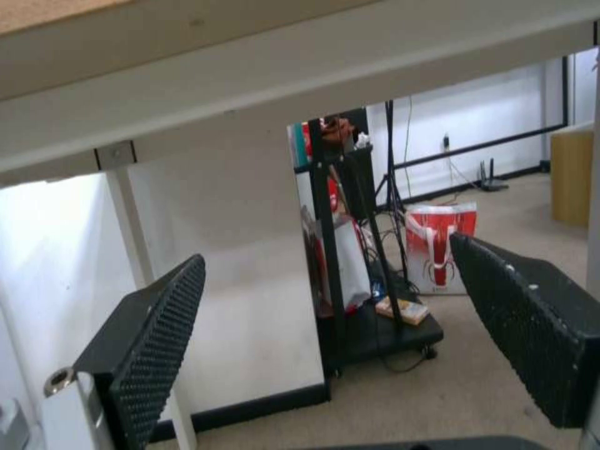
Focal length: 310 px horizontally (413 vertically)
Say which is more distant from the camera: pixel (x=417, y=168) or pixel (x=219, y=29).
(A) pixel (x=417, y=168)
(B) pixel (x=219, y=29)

A

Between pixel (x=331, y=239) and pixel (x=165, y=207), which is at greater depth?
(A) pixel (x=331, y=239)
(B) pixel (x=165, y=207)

A

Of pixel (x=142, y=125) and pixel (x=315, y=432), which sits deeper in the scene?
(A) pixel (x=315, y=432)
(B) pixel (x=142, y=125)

A

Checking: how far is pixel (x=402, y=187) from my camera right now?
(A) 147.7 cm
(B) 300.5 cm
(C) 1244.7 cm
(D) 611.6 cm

B

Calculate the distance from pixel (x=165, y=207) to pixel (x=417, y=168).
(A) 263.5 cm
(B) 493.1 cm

A

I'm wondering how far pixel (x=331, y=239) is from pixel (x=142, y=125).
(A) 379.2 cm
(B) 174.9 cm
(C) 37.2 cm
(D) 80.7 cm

D

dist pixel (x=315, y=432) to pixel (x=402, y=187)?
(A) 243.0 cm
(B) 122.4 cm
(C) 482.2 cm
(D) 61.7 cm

A

